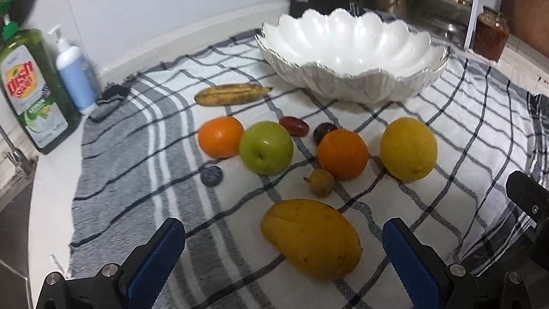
> If this photo were cut into a left photo and a right photo, which one, right or left, would the lemon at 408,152 mostly fit into?
right
> In a frame centered on the tangerine at 343,151 with image x pointing right, is the x coordinate of the banana negative or positive?
negative
> Suppose the image is a map with north at the bottom. Is the tangerine at 343,151 north of the banana?
yes
> If the picture loses rows of pixels from its top, does the banana outlast the lemon?
no
> Suppose the tangerine at 343,151 is centered in the frame; which way should the camera turn to center the banana instead, right or left?
left
> Which side, left or right, should the arm veer to avoid clipping the lemon?
left
